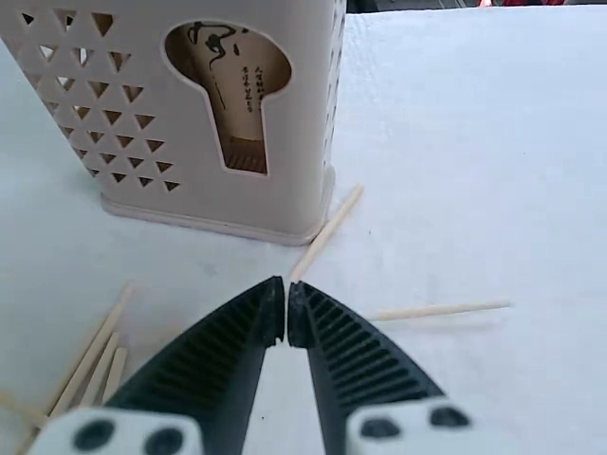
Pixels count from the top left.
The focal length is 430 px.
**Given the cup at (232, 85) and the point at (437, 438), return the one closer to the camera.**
the point at (437, 438)

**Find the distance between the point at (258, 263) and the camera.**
about 0.245 m

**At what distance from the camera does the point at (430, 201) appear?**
about 0.272 m

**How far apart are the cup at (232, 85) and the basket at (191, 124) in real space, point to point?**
about 0.031 m

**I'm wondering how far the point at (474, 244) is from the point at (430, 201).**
about 0.039 m

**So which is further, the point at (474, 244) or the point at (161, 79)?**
the point at (474, 244)

